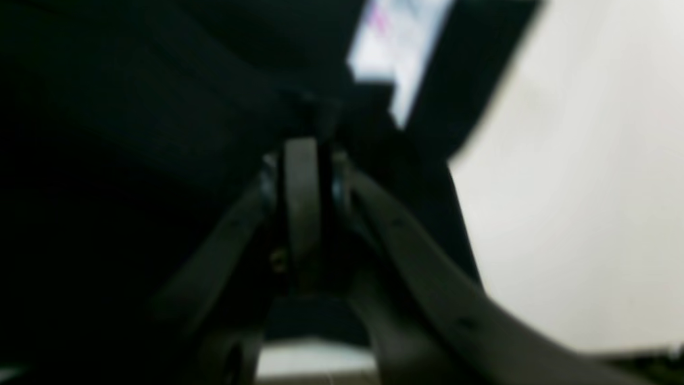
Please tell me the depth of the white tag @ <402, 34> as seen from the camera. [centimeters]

18.2

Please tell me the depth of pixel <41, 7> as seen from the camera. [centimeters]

14.2

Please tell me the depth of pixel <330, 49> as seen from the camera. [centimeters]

17.1

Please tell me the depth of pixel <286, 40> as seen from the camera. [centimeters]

16.5

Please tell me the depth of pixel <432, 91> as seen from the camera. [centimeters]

18.8

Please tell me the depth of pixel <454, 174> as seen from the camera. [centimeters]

20.0

